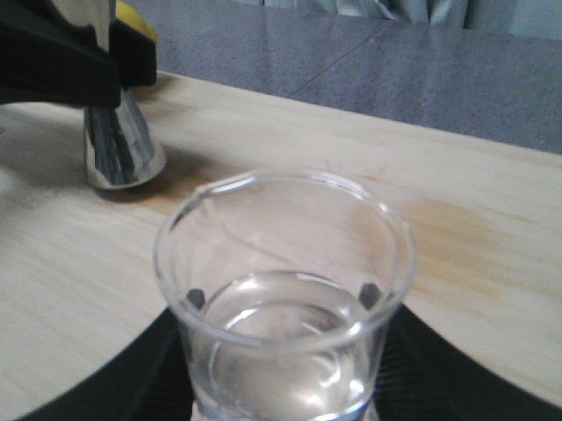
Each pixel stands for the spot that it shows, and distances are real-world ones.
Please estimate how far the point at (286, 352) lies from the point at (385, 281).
distance from the point at (286, 352) to the point at (385, 281) is roughly 0.052 m
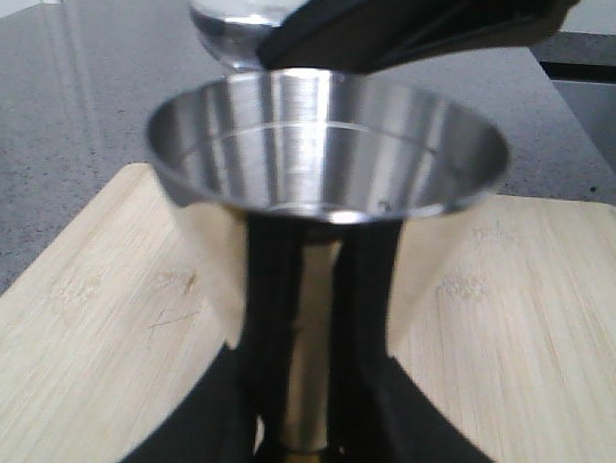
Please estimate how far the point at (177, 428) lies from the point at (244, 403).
distance from the point at (177, 428) to the point at (244, 403) is roughly 0.013 m
